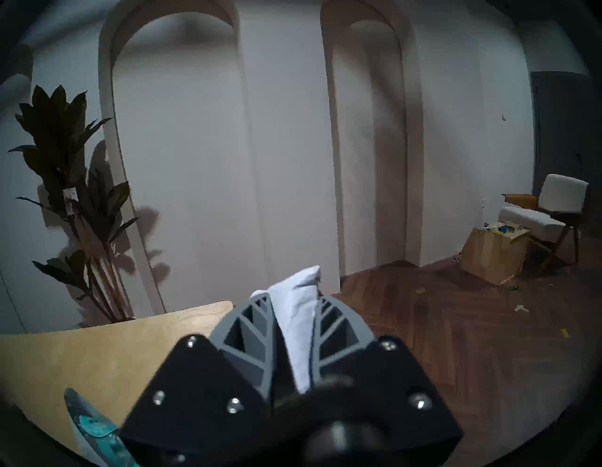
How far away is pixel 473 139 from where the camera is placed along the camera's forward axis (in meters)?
1.830

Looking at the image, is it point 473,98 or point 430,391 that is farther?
point 473,98

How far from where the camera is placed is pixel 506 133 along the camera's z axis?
2301mm

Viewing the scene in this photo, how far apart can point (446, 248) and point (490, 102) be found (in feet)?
5.929

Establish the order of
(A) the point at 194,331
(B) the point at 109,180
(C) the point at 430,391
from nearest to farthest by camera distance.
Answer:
(C) the point at 430,391 < (A) the point at 194,331 < (B) the point at 109,180

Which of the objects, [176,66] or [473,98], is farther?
[473,98]

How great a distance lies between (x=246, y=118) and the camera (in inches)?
54.80

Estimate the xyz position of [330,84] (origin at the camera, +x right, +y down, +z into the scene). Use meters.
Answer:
(0.246, -1.035, 1.521)

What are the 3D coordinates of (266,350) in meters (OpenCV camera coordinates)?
(-0.010, 0.042, 0.078)

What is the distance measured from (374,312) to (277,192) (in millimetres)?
999

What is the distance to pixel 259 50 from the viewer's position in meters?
1.161

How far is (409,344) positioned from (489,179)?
93.40 inches

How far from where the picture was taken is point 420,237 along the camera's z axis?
6.192 ft

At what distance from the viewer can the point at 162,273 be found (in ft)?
4.900

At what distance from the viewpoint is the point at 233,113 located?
1.378m

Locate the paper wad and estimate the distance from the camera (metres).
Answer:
(298,312), 0.110 metres

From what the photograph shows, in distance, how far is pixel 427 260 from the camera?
6.457 feet

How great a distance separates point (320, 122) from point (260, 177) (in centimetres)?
50.4
